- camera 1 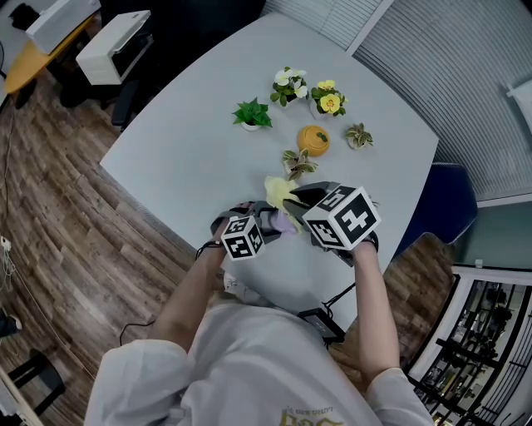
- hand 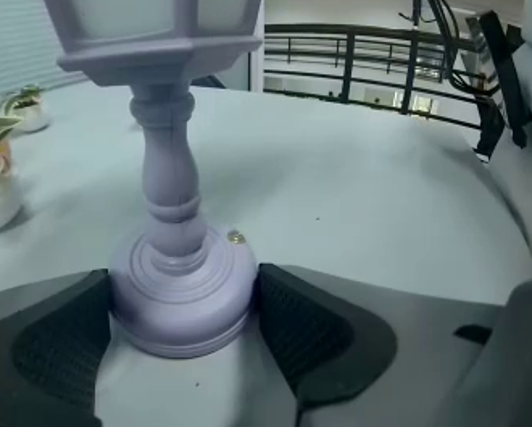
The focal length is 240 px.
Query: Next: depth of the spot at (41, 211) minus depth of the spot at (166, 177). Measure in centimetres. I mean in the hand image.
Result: Approximately 6.4 centimeters
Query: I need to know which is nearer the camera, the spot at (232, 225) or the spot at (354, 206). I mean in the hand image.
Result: The spot at (232, 225)
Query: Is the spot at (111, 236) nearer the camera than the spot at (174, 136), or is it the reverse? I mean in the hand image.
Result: The spot at (174, 136)
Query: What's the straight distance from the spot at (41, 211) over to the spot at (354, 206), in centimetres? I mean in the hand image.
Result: Approximately 23.9 centimeters
